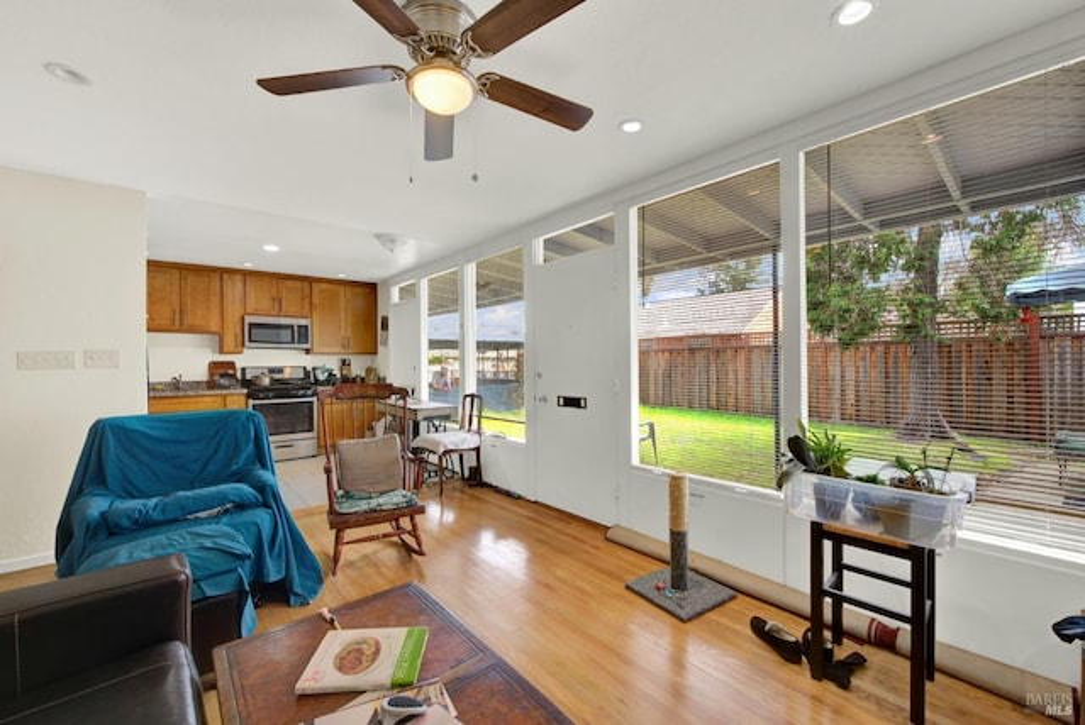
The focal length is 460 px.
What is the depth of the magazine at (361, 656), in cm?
120.5
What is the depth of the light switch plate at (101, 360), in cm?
309.5
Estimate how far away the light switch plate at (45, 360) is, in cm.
294.7
